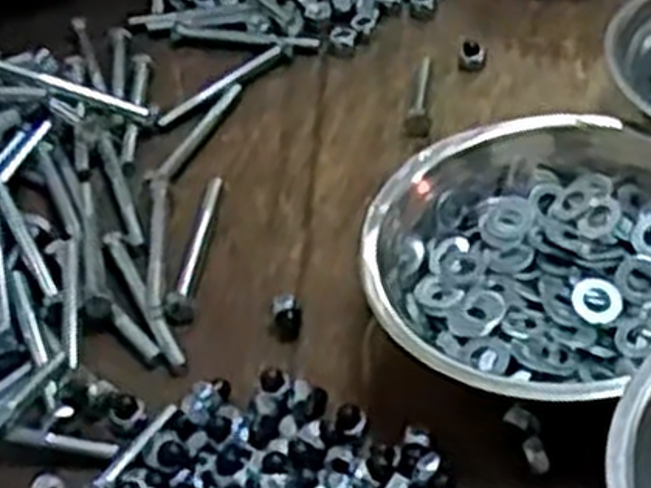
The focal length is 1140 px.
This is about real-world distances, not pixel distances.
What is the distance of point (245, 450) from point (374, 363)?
0.280ft

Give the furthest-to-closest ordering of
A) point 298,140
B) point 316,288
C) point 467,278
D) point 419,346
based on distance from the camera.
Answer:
point 298,140, point 316,288, point 467,278, point 419,346

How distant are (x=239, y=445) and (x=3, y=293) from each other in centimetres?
18.5

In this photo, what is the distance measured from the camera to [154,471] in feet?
1.673

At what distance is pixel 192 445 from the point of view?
1.706 ft

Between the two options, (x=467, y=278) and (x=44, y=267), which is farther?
(x=44, y=267)

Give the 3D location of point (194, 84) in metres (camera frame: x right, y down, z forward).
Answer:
(-0.087, -0.107, 0.774)

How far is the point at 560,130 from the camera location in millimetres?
568

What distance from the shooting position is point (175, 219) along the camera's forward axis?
0.664 metres

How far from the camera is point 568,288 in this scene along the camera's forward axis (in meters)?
0.541

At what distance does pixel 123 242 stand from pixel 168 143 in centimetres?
10.0

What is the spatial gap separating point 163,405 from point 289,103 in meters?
0.261

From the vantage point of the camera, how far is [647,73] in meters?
0.646

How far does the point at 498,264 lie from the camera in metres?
0.555

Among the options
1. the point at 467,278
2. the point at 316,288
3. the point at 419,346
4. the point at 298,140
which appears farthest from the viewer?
the point at 298,140

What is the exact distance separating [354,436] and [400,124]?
250 millimetres

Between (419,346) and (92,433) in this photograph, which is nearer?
(419,346)

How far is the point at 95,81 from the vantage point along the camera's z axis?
2.580 ft

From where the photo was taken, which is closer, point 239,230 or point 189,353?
point 189,353

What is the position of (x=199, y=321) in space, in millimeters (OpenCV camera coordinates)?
(-64, 40, 605)

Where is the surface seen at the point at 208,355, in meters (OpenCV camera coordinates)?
(-0.058, 0.056, 0.588)

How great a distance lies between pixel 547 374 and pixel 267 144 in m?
0.278

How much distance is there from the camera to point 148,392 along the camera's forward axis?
1.864 feet
